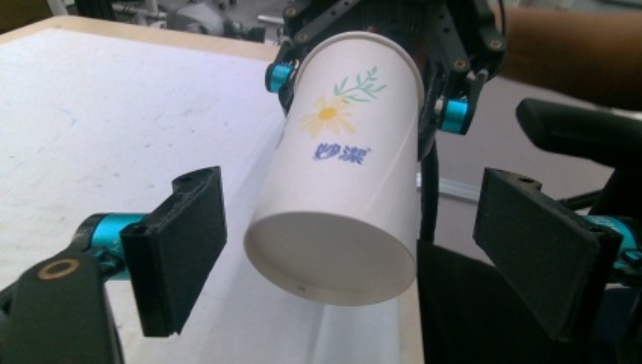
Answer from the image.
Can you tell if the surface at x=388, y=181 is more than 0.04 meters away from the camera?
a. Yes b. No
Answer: a
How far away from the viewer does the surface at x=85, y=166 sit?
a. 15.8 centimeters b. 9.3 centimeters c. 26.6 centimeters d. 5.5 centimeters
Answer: c
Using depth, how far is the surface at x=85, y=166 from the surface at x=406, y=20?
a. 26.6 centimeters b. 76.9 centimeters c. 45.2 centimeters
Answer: a
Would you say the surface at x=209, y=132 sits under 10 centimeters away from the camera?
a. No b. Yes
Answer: a
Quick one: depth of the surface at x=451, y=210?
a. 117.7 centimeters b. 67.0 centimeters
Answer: a
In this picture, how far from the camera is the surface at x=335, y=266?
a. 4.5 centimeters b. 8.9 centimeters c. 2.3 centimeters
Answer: b
